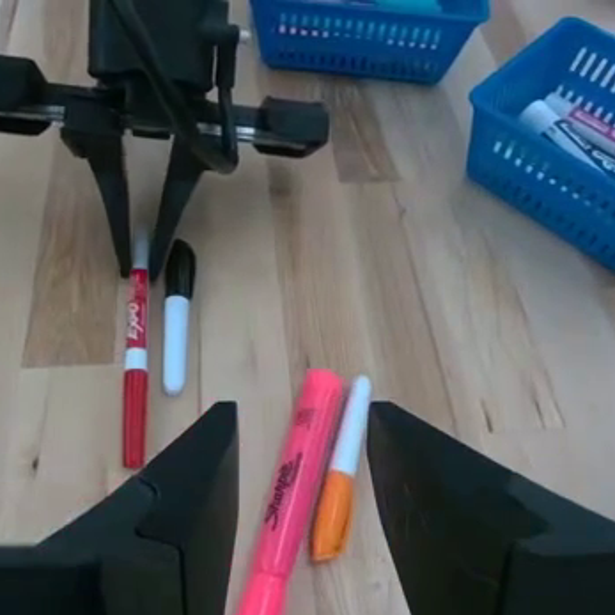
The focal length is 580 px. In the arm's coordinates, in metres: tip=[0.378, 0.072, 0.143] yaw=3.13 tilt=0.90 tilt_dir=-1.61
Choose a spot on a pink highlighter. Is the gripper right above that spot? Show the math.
Pink highlighter: pixel (282, 479)
Going straight down, the gripper lands at: (263, 550)
Offset right in the picture ≈ 0.009 m
Offset up in the picture ≈ 0.029 m
Picture right, in the arm's axes = (cos(yaw), sin(yaw)) = (cos(3.13), sin(3.13)) = (-1.000, 0.012)
Picture up, in the arm's axes = (-sin(yaw), cos(yaw)) = (-0.012, -1.000)
Move = offset right * picture right + offset up * picture up = 0.009 * (-1.000, 0.012) + 0.029 * (-0.012, -1.000) = (-0.009, -0.029) m
Goal = tip + move = (0.378, 0.072) + (-0.009, -0.029) = (0.369, 0.043) m
Length of the move = sqrt((-0.009)^2 + (-0.029)^2) = 0.030 m
Lined up (within 0.02 m)? 0.030 >= 0.02, so no
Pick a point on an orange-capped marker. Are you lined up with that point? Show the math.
Orange-capped marker: pixel (335, 479)
Going straight down, the gripper lands at: (263, 550)
Offset right in the picture ≈ 0.032 m
Offset up in the picture ≈ 0.030 m
Picture right, in the arm's axes = (cos(yaw), sin(yaw)) = (cos(3.13), sin(3.13)) = (-1.000, 0.012)
Picture up, in the arm's axes = (-sin(yaw), cos(yaw)) = (-0.012, -1.000)
Move = offset right * picture right + offset up * picture up = 0.032 * (-1.000, 0.012) + 0.030 * (-0.012, -1.000) = (-0.032, -0.030) m
Goal = tip + move = (0.378, 0.072) + (-0.032, -0.030) = (0.346, 0.042) m
Length of the move = sqrt((-0.032)^2 + (-0.030)^2) = 0.044 m
Lined up (within 0.02 m)? 0.044 >= 0.02, so no
